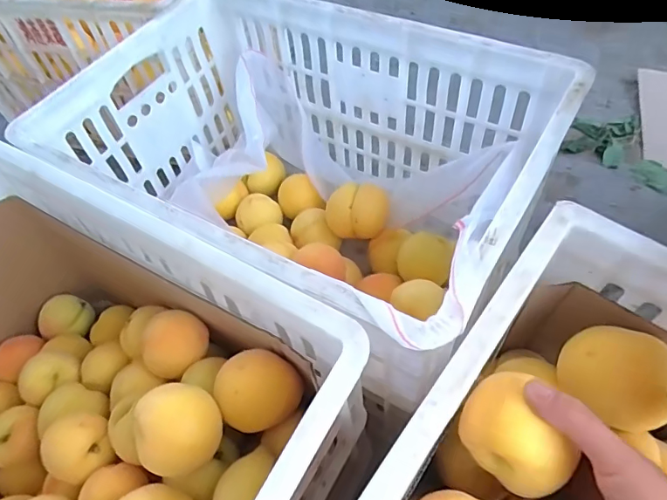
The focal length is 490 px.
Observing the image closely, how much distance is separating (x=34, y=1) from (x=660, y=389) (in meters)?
0.845

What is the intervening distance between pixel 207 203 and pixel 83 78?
204 millimetres

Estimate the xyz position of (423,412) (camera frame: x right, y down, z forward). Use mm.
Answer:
(54, 98, 298)

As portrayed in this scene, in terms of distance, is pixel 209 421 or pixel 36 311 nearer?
pixel 209 421

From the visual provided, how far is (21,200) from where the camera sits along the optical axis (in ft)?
1.803

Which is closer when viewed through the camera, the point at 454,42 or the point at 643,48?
the point at 454,42

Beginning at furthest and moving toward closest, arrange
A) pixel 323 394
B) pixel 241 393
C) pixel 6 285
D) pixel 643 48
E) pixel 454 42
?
pixel 643 48, pixel 6 285, pixel 454 42, pixel 241 393, pixel 323 394

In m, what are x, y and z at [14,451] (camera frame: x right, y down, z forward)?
(-0.332, 0.210, 0.498)

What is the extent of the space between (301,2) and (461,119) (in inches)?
9.64

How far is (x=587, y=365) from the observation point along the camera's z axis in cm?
37.3

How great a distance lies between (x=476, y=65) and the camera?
1.734ft

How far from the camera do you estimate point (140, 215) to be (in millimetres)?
407

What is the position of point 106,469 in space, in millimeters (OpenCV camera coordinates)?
(-202, 195, 430)

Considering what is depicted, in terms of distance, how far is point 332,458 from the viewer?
434 millimetres

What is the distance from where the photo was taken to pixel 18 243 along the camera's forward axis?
0.580 meters

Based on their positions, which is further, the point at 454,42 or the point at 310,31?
the point at 310,31

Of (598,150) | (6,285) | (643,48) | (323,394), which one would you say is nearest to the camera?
(323,394)

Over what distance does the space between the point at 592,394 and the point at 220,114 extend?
62.9cm

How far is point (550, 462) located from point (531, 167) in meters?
0.225

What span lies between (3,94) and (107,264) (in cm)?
44.7

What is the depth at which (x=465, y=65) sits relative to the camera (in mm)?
536

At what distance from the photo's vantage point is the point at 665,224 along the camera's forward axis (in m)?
0.720

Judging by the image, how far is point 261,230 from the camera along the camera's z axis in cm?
68.5
